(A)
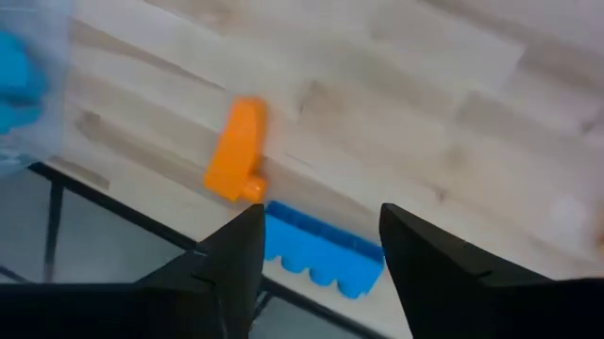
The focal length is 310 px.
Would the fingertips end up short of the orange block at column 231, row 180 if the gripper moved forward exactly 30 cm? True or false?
False
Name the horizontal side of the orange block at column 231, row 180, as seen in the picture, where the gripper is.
Right
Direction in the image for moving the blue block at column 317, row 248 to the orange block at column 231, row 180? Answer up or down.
Up
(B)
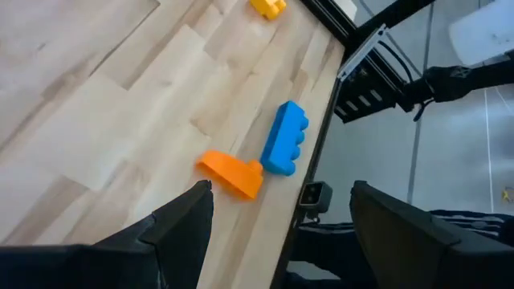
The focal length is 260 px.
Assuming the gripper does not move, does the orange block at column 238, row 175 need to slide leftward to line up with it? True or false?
False
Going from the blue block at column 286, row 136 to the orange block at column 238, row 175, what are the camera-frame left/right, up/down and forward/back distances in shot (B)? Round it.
Left: 8 cm, then down: 6 cm, then back: 7 cm
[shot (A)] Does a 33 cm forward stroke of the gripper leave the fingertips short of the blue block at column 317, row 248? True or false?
False
